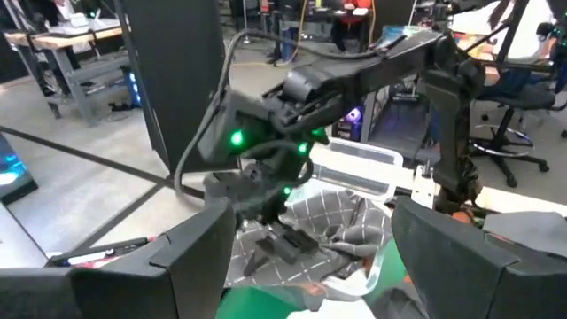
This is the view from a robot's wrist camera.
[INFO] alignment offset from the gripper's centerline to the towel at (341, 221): 91 mm right, 230 mm down
